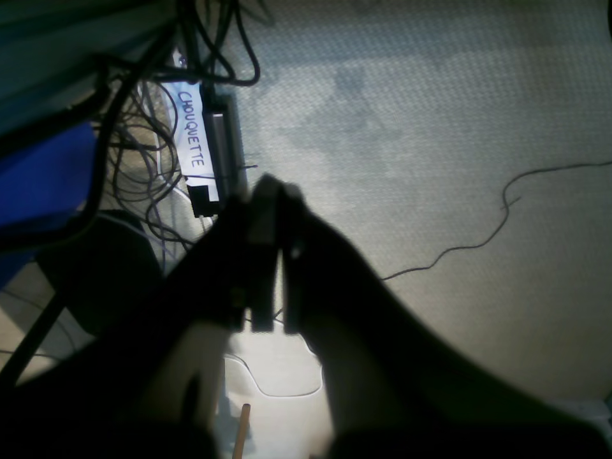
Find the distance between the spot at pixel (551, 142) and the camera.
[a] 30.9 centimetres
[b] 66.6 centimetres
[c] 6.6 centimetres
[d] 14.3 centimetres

[b] 66.6 centimetres

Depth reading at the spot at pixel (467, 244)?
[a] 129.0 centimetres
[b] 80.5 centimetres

[b] 80.5 centimetres

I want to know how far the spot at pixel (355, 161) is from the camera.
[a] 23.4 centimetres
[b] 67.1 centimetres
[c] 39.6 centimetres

[b] 67.1 centimetres

